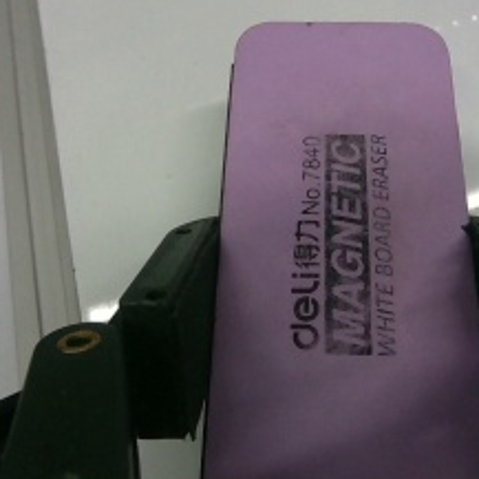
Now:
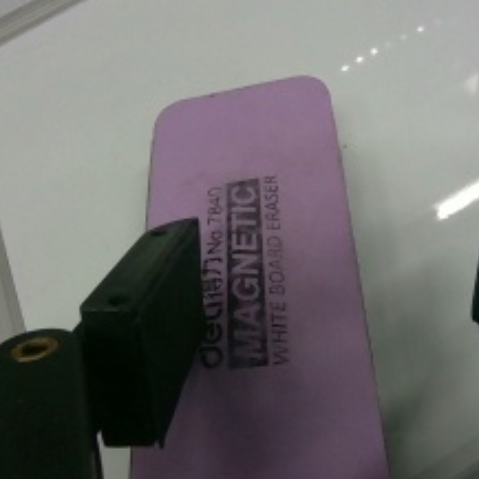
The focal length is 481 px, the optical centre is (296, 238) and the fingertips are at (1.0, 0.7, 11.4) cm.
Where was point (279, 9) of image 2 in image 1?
out of view
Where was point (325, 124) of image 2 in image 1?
[442, 87]
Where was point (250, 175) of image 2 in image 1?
[354, 130]
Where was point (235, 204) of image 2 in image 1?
[335, 160]
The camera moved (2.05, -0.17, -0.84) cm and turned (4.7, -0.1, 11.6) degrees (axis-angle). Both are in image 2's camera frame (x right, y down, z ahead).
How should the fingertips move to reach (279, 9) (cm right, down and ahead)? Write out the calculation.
Same point in image 1: out of view, so can't triangulate
Depth by eye: about 19.0 cm
Right of the camera = (x - centre x) * depth / focal length = (279 - 296) * 19.0 / 481 = -0.7 cm
Down from the camera = (y - centre y) * depth / focal length = (9 - 238) * 19.0 / 481 = -9.0 cm
From the fingertips = (right, down, depth) - fingertips = (-0.7, -9.0, 19.0) - (1.0, 0.7, 11.4) = (-1.7, -9.7, 7.6) cm
Between the fingers? no
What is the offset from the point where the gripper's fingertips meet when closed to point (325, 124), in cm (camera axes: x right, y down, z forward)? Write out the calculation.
Same point in image 1: (442, 87)
Lens distortion: small
Without the rotation = (442, 87) rotated by (-4.7, 0.1, -11.6) degrees = (411, 104)
Shift in x = 411 - 325 = 86 px
Pixels from centre = 411 - 296 = 115 px
Depth = (focal length * move right - pixels from centre * move ahead) / shift = (481 * 2.05 - 115 * (-0.84)) / 86 = (986.05 - (-96.6)) / 86 = 1082.65 / 86 = 12.6 cm
Right of the camera = (x - centre x) * depth / focal length = (325 - 296) * 12.6 / 481 = 0.8 cm
Down from the camera = (y - centre y) * depth / focal length = (124 - 238) * 12.6 / 481 = -3.0 cm
From the fingertips = (right, down, depth) - fingertips = (0.8, -3.0, 12.6) - (1.0, 0.7, 11.4) = (-0.2, -3.7, 1.2) cm
Between the fingers? no
